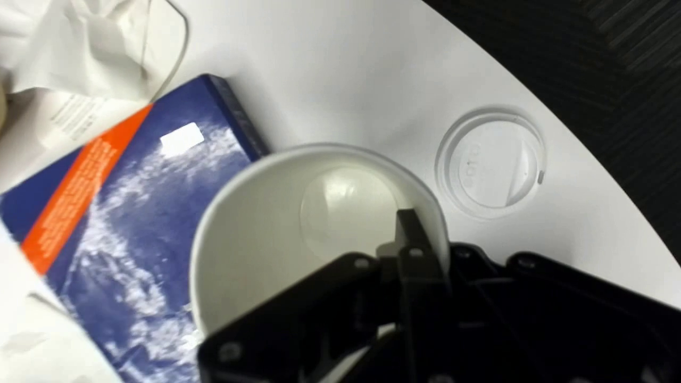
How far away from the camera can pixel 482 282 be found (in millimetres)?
103

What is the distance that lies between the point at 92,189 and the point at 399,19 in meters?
0.248

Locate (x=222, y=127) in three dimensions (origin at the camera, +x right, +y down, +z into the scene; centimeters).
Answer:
(-8.1, -4.4, 26.0)

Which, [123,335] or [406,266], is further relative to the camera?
[123,335]

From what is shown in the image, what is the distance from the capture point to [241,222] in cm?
17.3

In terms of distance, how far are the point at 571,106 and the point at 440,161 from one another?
0.945m

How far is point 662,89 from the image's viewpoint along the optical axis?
1.043m

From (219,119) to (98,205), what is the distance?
4.11 inches

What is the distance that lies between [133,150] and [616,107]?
3.931 feet

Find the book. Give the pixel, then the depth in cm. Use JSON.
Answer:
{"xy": [159, 191], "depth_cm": 26.8}

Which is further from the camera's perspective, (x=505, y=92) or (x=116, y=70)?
(x=505, y=92)

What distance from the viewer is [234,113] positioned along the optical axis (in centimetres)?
26.9

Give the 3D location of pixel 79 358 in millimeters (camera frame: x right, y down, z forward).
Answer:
(-227, 142, 336)

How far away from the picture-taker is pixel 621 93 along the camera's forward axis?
104.6cm

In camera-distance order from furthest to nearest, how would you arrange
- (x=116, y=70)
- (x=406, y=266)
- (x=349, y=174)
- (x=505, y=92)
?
(x=505, y=92)
(x=116, y=70)
(x=349, y=174)
(x=406, y=266)

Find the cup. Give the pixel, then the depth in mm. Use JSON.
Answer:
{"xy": [256, 256], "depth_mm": 185}

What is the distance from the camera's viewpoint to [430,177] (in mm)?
308

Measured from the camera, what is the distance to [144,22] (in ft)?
0.925

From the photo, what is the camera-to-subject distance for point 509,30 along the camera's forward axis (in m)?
1.012
